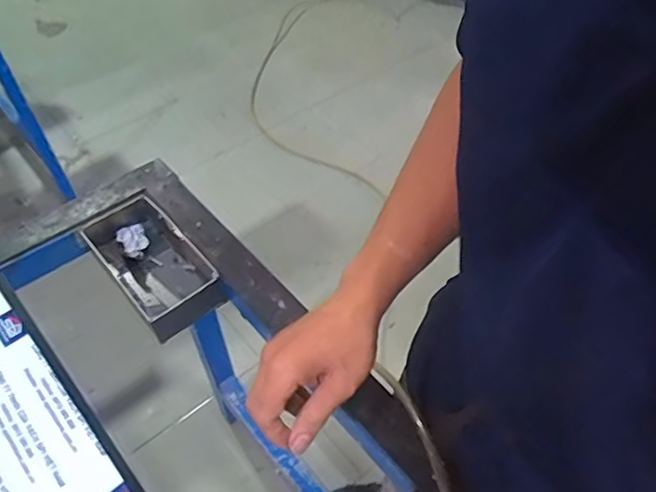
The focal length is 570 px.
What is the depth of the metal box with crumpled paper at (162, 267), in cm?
76.5
